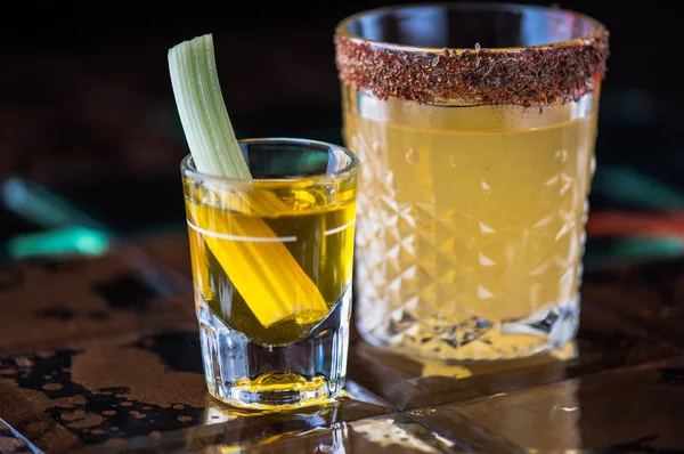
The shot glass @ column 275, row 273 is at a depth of 19.2 in.
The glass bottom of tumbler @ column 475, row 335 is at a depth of 21.1 in.
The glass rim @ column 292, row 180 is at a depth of 18.9 in.
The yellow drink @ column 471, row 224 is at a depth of 20.7 in.
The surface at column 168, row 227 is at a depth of 26.4 in.
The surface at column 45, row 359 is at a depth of 21.1 in.
